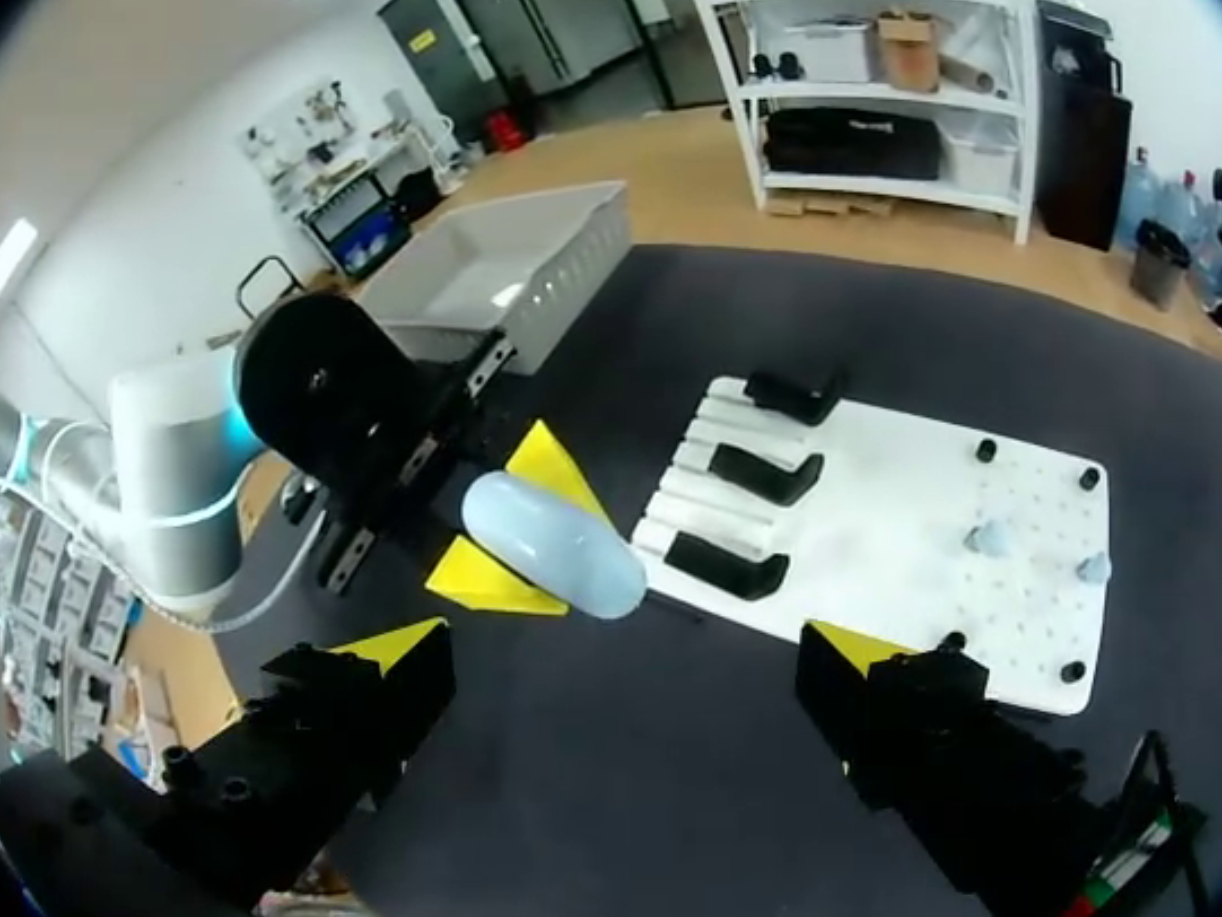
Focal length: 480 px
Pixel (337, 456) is 6.7 inches above the work surface.
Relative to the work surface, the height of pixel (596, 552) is 6.4 inches.
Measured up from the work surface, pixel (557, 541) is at 6.7 inches.
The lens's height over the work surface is 10.3 inches.
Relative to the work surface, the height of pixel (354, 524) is 6.1 inches.
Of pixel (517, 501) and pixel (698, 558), pixel (517, 501) is higher.
